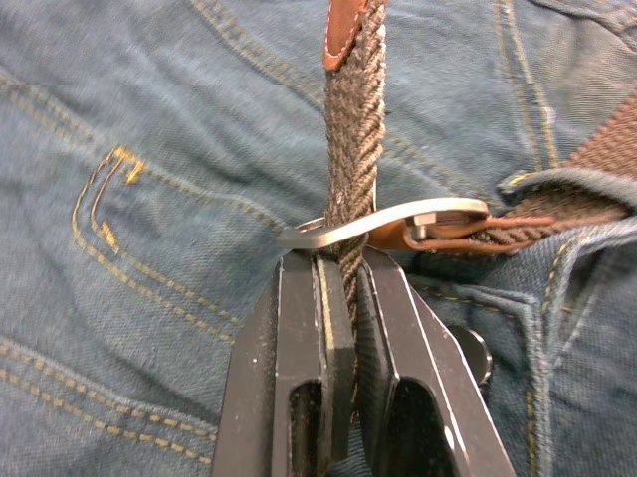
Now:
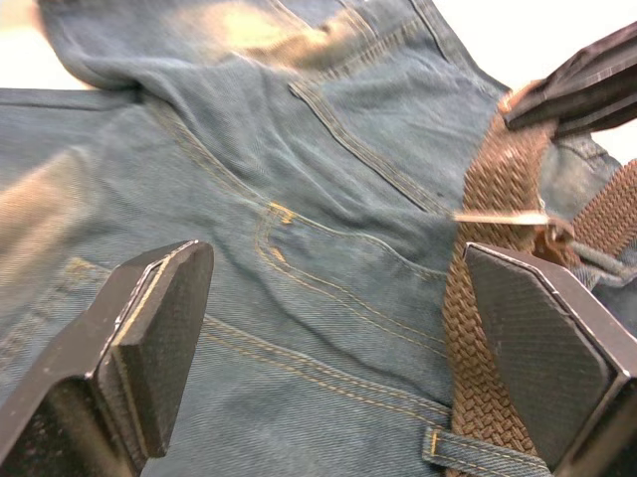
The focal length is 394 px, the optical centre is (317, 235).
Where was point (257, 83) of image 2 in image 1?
out of view
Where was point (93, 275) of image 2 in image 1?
out of view
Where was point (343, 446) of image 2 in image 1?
out of view
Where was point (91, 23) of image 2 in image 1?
out of view
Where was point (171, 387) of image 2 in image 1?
on the gripper
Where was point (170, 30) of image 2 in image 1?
out of view
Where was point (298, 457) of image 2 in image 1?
out of view
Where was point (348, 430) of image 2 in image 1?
out of view
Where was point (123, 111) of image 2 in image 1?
out of view
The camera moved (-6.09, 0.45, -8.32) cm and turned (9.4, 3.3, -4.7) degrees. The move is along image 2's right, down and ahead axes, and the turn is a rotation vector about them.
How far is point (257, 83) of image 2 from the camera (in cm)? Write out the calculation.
In image 1: out of view, so can't triangulate
Estimated depth ~ 28.8 cm
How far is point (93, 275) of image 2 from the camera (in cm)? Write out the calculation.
In image 1: out of view, so can't triangulate
Estimated depth ~ 19.6 cm
